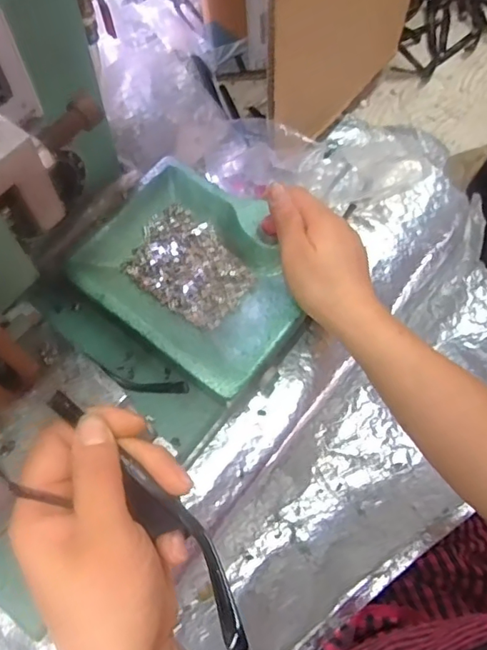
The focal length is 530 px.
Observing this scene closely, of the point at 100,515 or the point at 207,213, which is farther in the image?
the point at 207,213

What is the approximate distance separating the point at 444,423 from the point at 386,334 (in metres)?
0.076

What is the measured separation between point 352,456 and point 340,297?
22.7 centimetres

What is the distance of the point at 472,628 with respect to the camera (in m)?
0.324

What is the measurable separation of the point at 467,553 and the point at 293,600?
17.9 centimetres

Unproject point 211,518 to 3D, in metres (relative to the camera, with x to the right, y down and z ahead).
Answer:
(-0.027, 0.160, 0.436)

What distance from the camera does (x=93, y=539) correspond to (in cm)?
21.5

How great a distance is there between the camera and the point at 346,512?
0.534m

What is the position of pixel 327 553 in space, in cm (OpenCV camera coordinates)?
(8.0, 21.9, 50.5)

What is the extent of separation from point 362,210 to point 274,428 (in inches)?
10.00

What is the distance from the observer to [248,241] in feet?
1.485

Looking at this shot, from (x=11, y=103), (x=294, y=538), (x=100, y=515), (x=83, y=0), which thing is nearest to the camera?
(x=100, y=515)

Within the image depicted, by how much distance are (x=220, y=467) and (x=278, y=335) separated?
12.5cm

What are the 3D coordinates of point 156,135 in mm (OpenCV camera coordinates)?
(-90, -194, 541)

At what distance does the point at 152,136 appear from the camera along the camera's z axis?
538 mm

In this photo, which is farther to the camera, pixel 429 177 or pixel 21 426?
pixel 429 177

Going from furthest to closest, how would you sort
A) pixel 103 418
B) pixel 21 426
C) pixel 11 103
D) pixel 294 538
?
pixel 294 538 → pixel 11 103 → pixel 21 426 → pixel 103 418

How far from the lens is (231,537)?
52.5 centimetres

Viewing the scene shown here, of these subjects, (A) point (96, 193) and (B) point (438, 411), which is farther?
(A) point (96, 193)

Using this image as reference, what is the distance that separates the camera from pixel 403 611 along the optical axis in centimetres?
41.0

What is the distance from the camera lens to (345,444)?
562 mm

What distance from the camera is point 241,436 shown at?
45.9cm

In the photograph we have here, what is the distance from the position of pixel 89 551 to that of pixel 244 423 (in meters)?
0.260
